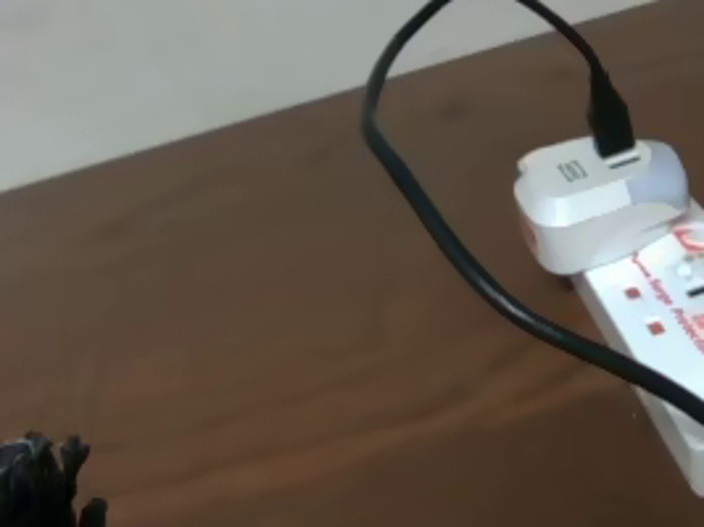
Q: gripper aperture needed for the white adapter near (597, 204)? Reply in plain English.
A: The white adapter near (597, 204) is approximately 2.6 inches in width.
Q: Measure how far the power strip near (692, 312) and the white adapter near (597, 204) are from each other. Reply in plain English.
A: A string stretched from the power strip near (692, 312) to the white adapter near (597, 204) would measure 2.2 inches.
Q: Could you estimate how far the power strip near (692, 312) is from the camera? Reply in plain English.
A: From where the picture was taken, the power strip near (692, 312) is about 12.4 inches away.
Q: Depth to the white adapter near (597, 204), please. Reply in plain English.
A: The camera sees the white adapter near (597, 204) at a depth of 13.3 inches.
